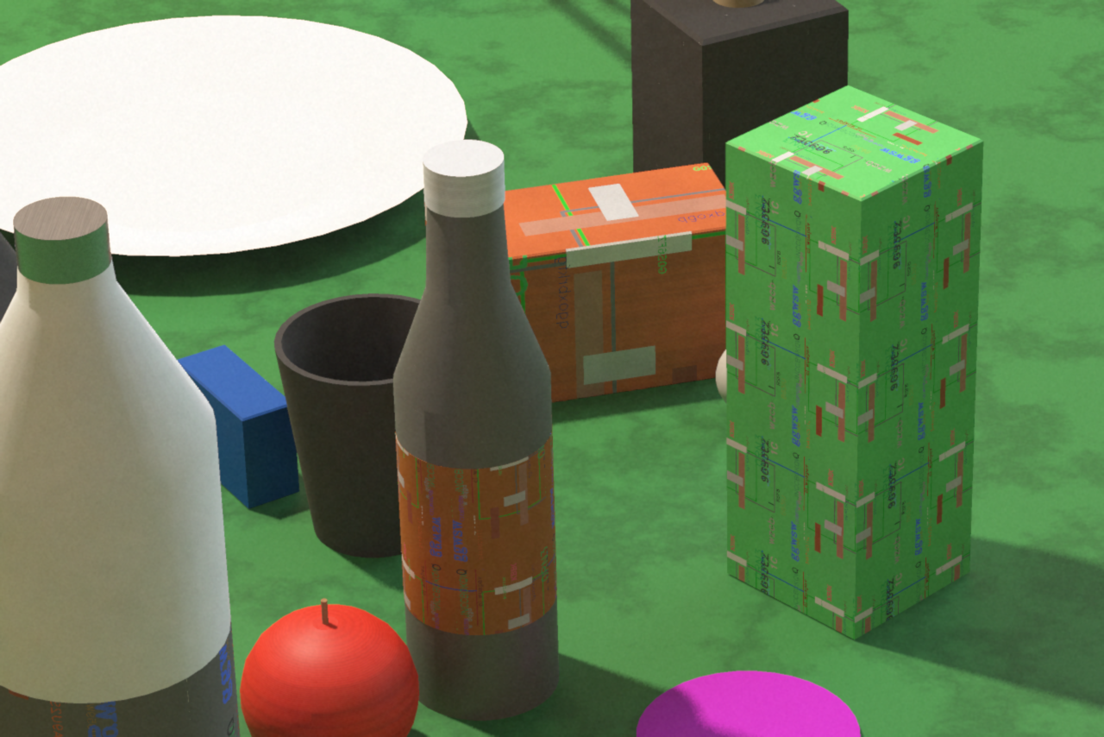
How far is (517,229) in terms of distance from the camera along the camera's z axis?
175.7 centimetres

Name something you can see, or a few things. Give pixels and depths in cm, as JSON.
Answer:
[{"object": "box", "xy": [247, 427], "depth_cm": 168.5}]

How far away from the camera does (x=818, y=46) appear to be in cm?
186.7

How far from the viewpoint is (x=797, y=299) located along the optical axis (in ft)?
5.101

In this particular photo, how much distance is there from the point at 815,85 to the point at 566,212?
0.171 metres

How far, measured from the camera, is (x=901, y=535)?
1.603 m

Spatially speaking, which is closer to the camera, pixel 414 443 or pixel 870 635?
pixel 414 443

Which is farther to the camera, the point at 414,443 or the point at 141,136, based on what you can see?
the point at 141,136

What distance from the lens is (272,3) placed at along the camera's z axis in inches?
84.81

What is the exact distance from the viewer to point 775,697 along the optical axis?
5.137 ft

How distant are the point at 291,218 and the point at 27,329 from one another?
2.146ft

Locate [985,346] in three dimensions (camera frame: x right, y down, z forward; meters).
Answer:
(0.196, -0.010, 1.811)

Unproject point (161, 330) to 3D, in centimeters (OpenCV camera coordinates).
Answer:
(-18.0, -1.8, 184.3)

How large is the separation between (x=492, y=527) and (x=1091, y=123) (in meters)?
0.594

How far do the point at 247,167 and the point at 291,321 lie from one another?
32.7 cm

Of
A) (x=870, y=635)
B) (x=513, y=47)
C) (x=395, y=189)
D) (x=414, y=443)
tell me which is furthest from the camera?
(x=513, y=47)

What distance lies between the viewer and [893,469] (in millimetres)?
1583

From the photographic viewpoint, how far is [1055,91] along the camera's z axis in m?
2.038
